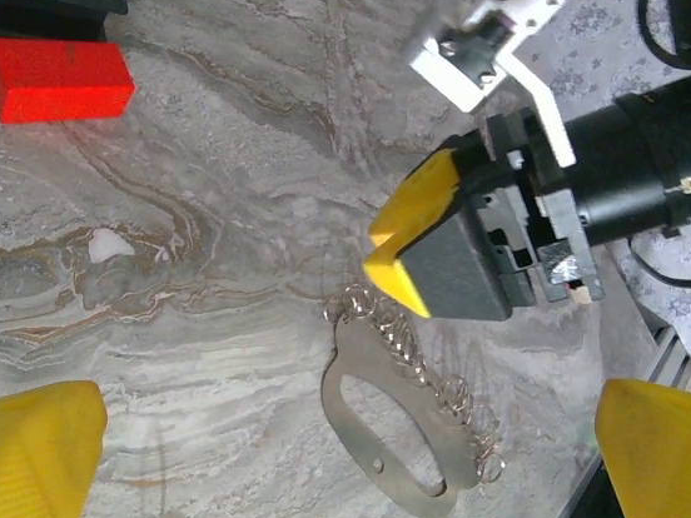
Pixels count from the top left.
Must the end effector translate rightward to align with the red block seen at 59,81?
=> No
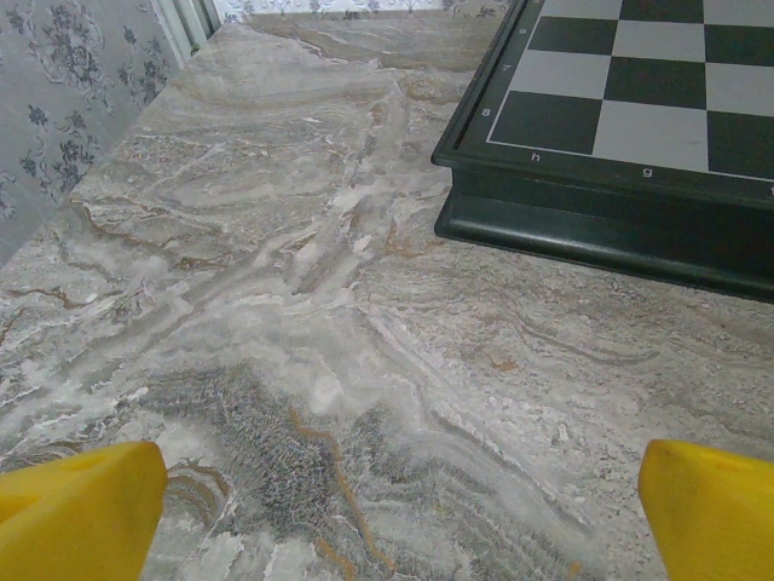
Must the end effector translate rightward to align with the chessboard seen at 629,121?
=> Yes
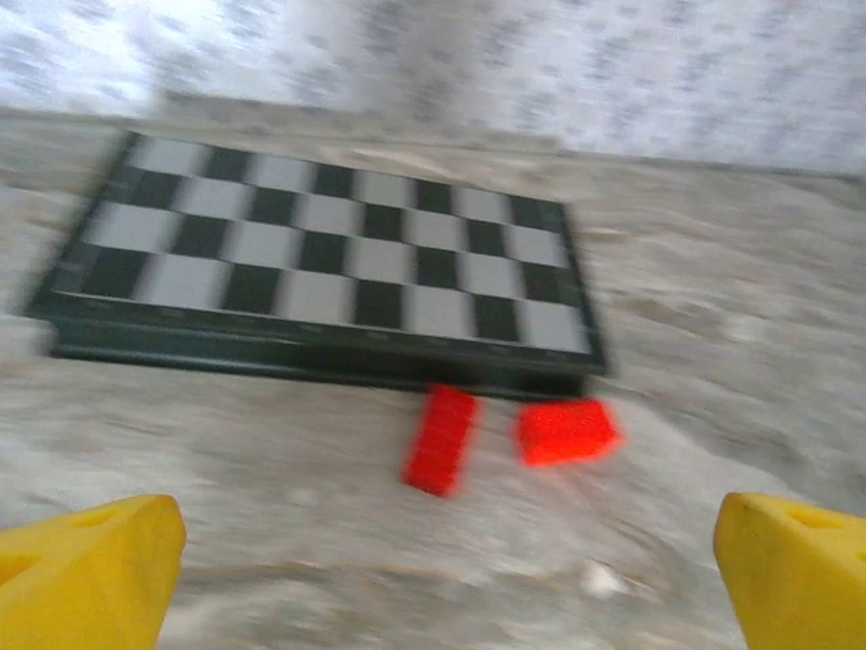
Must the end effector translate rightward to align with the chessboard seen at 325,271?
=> No
